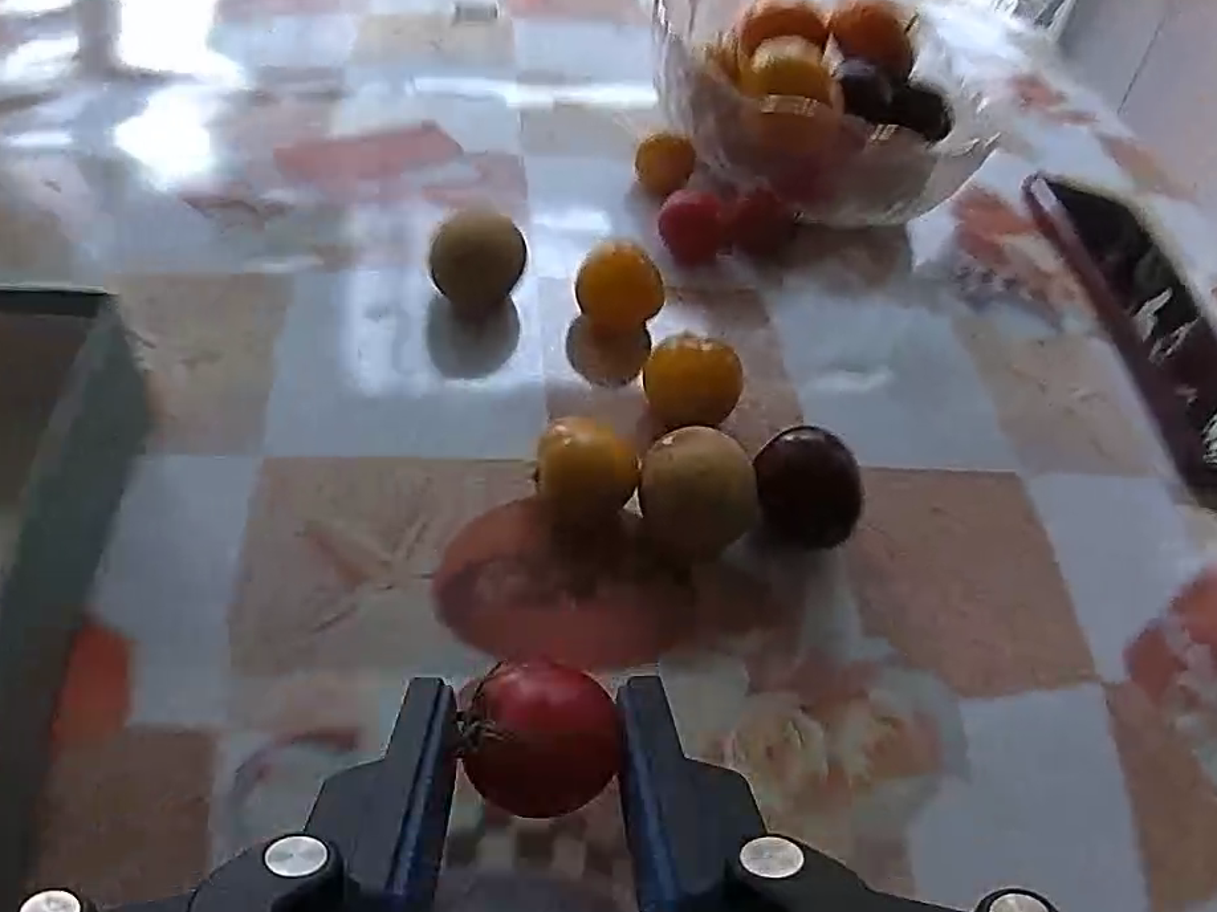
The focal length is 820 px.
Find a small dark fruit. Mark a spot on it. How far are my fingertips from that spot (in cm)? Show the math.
Where the fingertips would meet: at (533, 705), depth ≈ 13.1 cm
Small dark fruit: at (810, 497), depth ≈ 15.8 cm
Forward = object depth − fingertip depth = 15.8 − 13.1 = 2.7 cm
Right of the fingertips ≈ 5.6 cm
Down from the fingertips ≈ -3.4 cm
Distance = √(forward² + right² + down²) = √(2.7² + 5.6² + (-3.4)²) = 7.1 cm
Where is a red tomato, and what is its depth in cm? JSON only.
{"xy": [538, 724], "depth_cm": 10.8}
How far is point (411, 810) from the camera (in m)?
0.088
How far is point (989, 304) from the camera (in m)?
0.237
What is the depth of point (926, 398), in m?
0.207
